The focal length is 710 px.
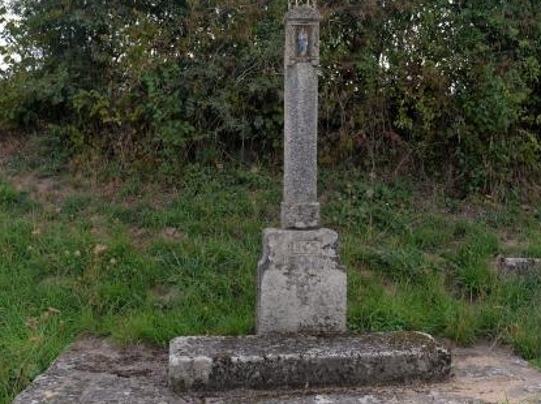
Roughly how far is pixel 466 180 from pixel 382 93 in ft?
4.32

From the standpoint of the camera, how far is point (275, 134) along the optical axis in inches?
292

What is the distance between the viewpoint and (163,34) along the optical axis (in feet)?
24.0

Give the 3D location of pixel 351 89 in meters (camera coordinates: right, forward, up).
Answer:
(0.86, 7.42, 1.19)

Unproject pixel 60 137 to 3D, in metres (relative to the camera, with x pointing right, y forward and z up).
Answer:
(-2.31, 7.87, 0.71)

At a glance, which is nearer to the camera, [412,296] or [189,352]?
[189,352]

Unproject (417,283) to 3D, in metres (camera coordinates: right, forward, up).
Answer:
(1.22, 5.86, -0.67)

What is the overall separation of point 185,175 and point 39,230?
5.13 ft

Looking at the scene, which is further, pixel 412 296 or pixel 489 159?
pixel 489 159

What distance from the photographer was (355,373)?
425cm

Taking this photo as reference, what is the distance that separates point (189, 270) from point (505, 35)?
417cm

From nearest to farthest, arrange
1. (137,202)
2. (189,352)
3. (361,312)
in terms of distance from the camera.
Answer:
(189,352)
(361,312)
(137,202)

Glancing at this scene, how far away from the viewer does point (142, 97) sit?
7387 millimetres

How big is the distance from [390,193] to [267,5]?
235 cm

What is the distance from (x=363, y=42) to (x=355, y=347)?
400 cm

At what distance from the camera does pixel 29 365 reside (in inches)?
179

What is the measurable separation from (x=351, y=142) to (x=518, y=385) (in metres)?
3.63

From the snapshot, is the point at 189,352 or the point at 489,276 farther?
the point at 489,276

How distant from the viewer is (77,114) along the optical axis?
782 centimetres

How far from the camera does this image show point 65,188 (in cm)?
744

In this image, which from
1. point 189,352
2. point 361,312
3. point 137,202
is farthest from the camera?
point 137,202

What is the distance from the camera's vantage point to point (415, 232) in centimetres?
662

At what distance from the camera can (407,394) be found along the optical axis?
13.4 ft
